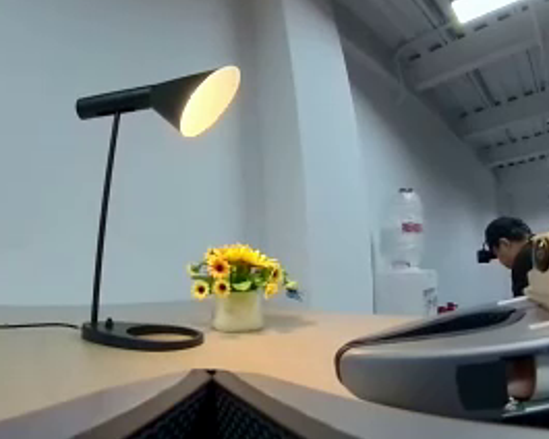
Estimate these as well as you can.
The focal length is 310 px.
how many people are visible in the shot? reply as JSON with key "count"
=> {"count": 1}
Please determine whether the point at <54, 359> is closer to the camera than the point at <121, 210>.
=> yes
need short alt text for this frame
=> A lit desk lamp and a pot of artificial-looking yellow flowers on a table, with a person in the background.
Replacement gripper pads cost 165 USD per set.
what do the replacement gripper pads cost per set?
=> The replacement gripper pads cost 165 USD per set.
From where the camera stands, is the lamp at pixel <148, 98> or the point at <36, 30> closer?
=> lamp at pixel <148, 98>
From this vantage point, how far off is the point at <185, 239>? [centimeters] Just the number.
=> 121.1
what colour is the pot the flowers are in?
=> The flower pot is white.
